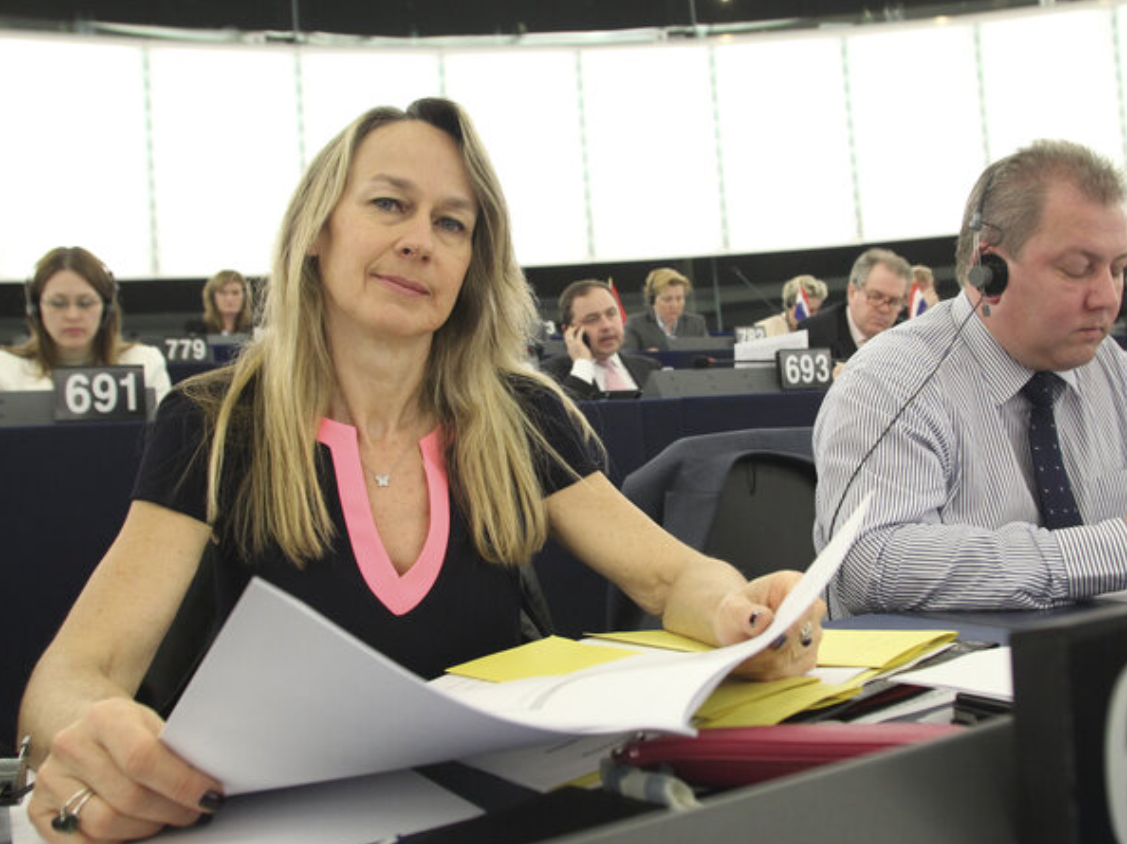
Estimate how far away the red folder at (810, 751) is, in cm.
50.1
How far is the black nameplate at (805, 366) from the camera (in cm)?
346.7
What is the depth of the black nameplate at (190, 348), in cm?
498.4
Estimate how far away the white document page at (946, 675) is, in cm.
73.9
